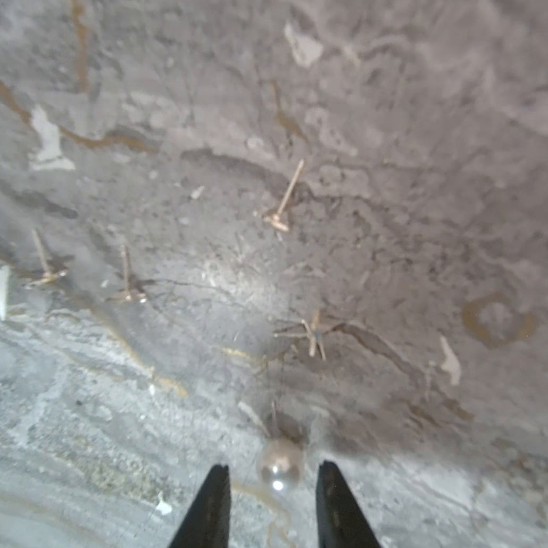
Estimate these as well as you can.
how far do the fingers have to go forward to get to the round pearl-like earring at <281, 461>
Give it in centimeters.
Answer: 0.9 cm
